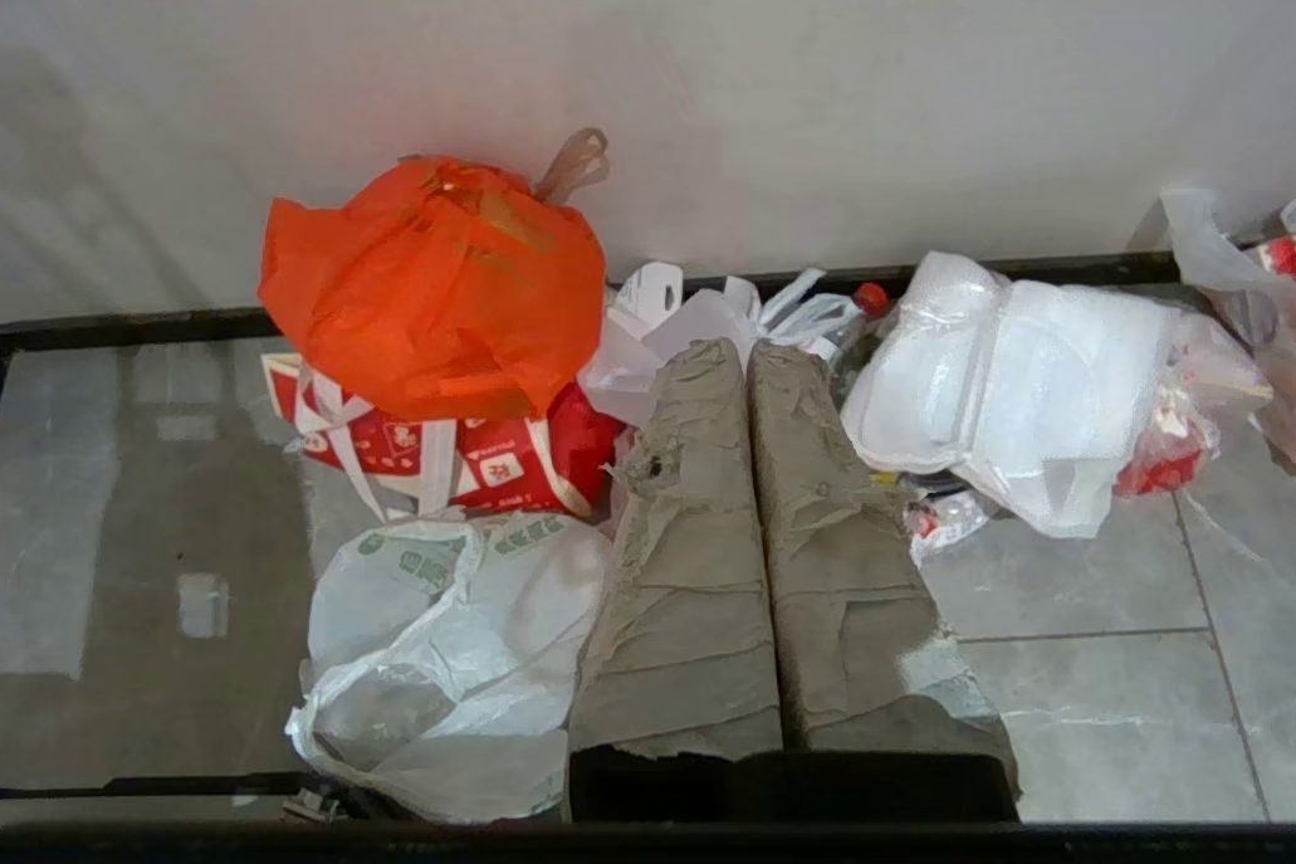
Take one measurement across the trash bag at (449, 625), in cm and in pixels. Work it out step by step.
Actual size ≈ 18.4 cm
Edge pixels: (413, 806), (470, 521)
Apparent size = √((470 - 413)² + (806 - 521)²) = 291 px
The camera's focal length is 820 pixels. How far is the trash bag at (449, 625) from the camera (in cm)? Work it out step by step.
Depth = focal length × actual size / apparent size = 820 × 18.4 / 291 = 51.8 cm
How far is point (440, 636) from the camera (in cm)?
55.2
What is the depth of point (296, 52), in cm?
54.9
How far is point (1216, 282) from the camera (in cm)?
74.2
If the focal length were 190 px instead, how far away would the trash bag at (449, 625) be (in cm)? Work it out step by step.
Depth = focal length × actual size / apparent size = 190 × 18.4 / 291 = 12.0 cm
